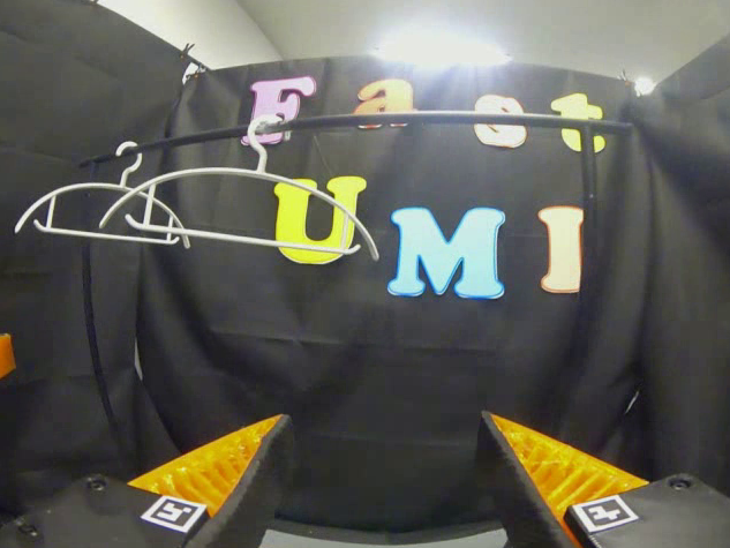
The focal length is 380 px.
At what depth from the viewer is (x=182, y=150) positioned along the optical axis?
1.225m

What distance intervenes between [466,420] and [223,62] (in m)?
2.633

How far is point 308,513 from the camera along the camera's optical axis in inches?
41.15

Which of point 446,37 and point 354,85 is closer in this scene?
point 354,85

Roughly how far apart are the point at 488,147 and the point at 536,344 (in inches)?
27.65

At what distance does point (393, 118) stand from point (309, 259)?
0.741m

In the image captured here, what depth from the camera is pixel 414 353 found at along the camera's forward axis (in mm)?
1049

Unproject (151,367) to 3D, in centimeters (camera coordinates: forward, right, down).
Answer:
(113.6, -77.0, 38.2)

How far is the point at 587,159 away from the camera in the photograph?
34.0cm

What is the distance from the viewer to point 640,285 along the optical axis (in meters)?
0.882

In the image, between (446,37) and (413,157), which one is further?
(446,37)

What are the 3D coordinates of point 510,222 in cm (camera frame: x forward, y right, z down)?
(102.2, 42.8, -17.3)

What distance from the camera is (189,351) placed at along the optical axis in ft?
3.680

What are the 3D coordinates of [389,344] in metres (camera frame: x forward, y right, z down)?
(1.056, 0.069, 0.232)

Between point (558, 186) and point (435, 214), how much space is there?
0.406 metres

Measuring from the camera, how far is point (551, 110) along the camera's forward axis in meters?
1.019

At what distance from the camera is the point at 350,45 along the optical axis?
2308mm

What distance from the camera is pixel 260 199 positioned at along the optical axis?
115.0 centimetres

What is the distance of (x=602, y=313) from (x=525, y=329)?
0.254 meters

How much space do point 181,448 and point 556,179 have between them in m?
1.664
